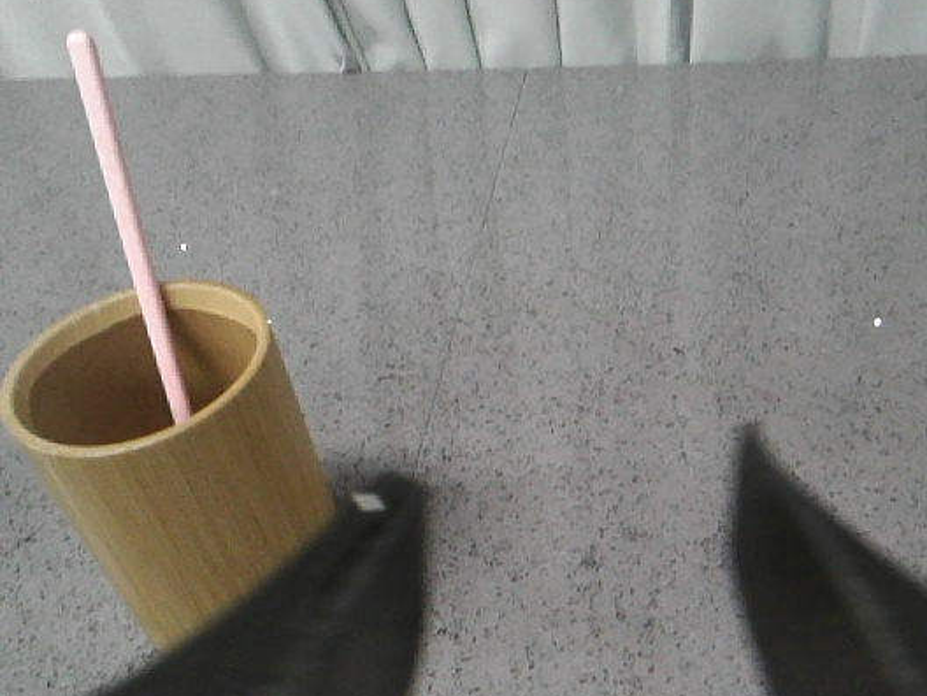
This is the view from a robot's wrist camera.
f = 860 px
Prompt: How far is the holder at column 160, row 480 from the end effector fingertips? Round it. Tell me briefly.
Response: About 19 cm from the holder at column 160, row 480.

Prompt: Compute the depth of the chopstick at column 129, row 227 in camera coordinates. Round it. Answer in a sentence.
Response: It's roughly 29 cm from the lens.

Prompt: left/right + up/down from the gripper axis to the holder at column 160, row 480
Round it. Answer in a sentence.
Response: It's 12 cm left and 7 cm down in the gripper's frame.

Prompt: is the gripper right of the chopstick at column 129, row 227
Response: Yes

